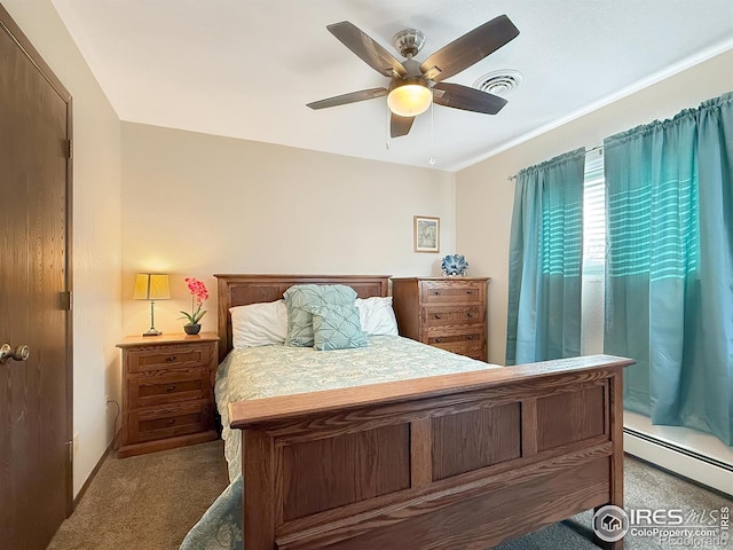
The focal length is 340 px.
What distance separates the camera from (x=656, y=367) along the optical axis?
2107 mm

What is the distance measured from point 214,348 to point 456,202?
3.13m

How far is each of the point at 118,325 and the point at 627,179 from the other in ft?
13.0

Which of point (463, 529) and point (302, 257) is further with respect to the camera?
point (302, 257)

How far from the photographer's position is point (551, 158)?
9.65 ft

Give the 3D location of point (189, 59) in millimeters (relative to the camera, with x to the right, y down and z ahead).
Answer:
(-1061, -1295, 2021)

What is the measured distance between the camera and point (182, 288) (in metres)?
2.95

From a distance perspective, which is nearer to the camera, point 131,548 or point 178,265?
point 131,548

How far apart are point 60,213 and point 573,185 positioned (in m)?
3.38

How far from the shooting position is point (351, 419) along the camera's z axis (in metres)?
1.07

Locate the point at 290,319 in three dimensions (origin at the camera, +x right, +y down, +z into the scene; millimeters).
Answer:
(-621, 360, 2750)

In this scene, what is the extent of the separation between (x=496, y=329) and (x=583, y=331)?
0.99 metres

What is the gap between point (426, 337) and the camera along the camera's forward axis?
128 inches

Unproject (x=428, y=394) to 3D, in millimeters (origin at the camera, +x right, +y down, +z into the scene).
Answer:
(211, 405, 1140)

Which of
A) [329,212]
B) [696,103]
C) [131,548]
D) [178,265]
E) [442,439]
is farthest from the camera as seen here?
[329,212]

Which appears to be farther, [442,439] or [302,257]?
[302,257]

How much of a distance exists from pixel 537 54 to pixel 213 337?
2.92 meters

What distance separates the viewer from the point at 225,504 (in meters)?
1.10

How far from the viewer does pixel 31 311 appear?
1385 mm

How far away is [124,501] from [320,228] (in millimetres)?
2520

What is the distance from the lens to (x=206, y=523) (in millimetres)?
1078

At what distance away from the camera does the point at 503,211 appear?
3.51m

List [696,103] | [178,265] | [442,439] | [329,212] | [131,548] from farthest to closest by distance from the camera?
[329,212], [178,265], [696,103], [131,548], [442,439]
